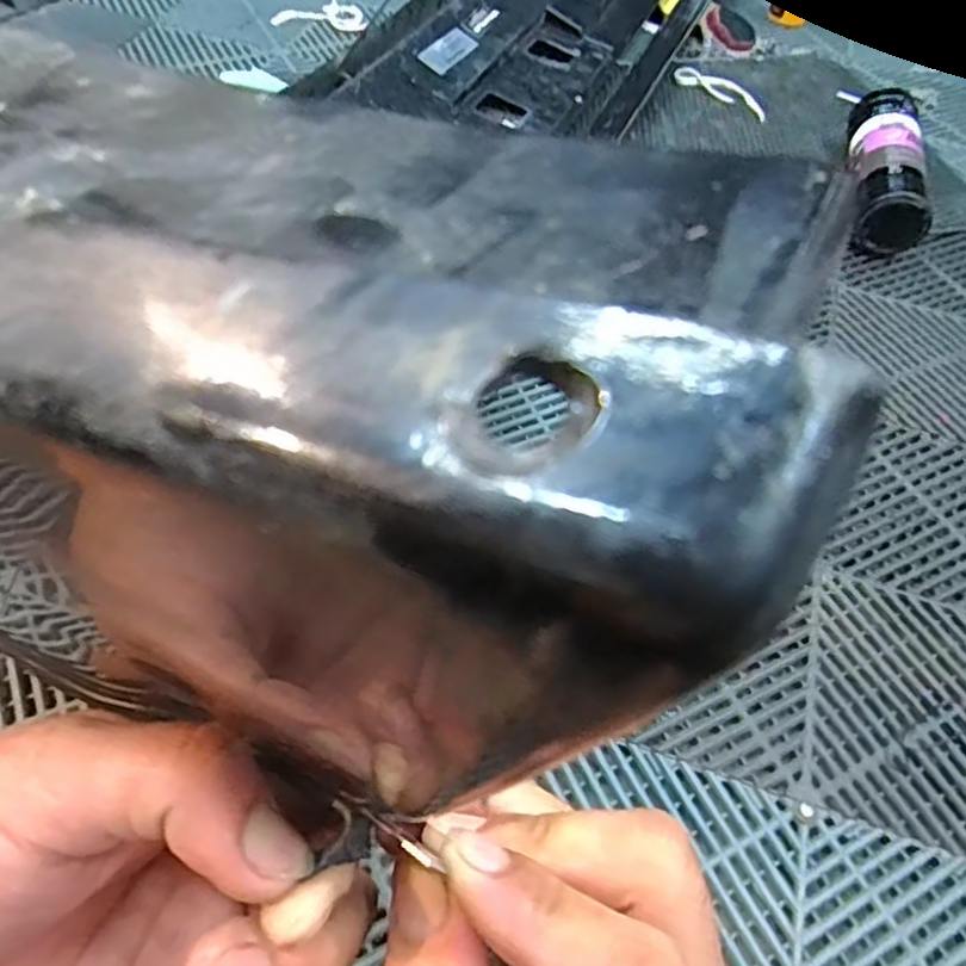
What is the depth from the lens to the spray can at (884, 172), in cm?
93.8
